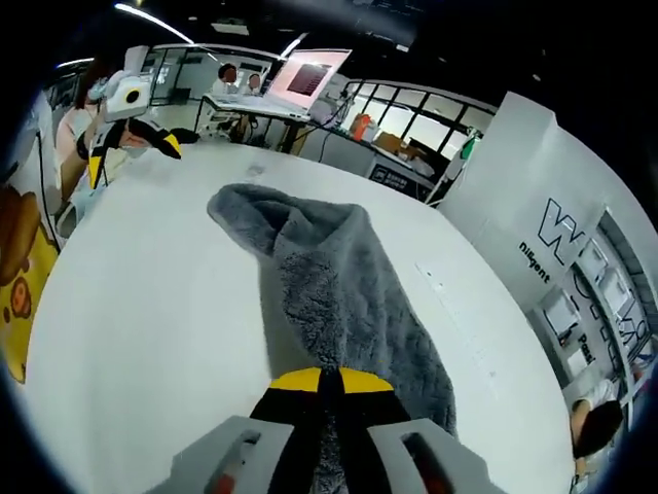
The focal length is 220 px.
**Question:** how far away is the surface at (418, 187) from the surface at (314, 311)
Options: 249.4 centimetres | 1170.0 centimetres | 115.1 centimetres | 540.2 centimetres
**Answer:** 249.4 centimetres

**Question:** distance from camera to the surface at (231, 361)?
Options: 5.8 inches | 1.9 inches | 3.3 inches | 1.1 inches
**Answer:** 5.8 inches

